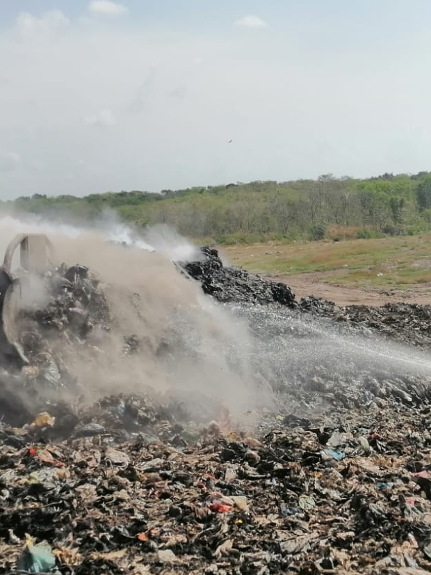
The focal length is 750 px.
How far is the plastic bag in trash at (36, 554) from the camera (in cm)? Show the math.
Edges: (17, 560), (56, 560)
Physical span ≈ 23.4 cm
Span in pixels = 56 - 17 = 39 px
Distance = focal length · physical span / span in pixels = 750 · 23.4 / 39 = 450.0 cm
